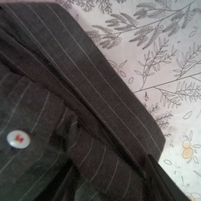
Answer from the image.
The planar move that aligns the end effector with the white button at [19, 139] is 0.052 m left and 0.039 m up.
